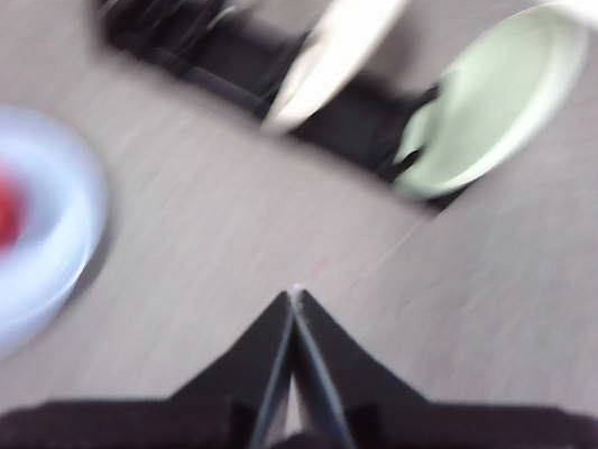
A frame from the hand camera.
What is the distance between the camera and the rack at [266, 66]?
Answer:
56.6 cm.
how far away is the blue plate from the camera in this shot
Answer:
43.1 cm.
